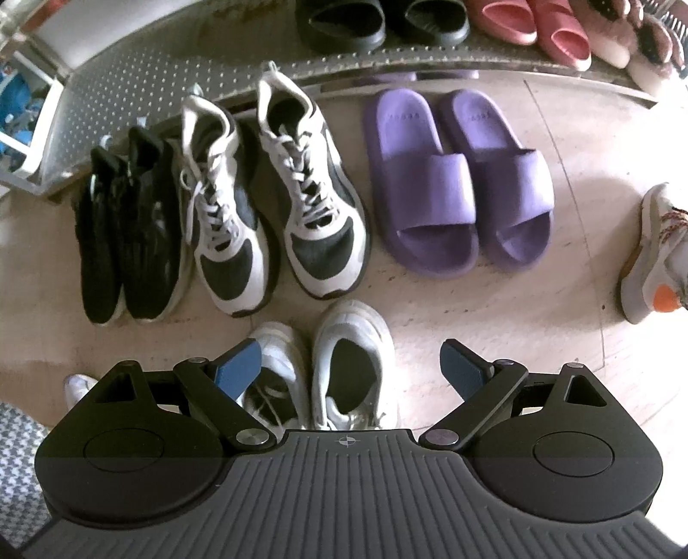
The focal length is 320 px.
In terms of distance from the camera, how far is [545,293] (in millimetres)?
356

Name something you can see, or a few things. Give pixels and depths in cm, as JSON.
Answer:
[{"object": "white sneakers", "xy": [327, 370], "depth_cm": 28.7}]

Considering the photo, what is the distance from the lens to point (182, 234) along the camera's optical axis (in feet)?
1.163

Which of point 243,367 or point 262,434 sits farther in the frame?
point 243,367

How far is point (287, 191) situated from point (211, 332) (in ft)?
0.648

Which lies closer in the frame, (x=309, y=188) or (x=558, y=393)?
(x=558, y=393)

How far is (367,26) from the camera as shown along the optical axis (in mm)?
314

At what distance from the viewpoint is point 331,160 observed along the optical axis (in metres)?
0.319

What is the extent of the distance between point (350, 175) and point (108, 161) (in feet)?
1.069

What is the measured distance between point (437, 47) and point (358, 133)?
0.560 feet

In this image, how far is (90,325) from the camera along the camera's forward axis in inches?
14.86

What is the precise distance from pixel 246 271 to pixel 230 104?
0.228 meters

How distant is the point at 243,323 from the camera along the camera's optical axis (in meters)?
0.367

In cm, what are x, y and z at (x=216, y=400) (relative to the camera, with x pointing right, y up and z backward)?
(-3.5, -3.3, -7.3)

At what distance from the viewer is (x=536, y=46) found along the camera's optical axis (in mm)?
341

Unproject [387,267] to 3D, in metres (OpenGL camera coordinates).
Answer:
(0.043, 0.006, -0.369)

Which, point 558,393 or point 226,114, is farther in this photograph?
point 226,114

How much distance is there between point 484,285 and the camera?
36.1 centimetres
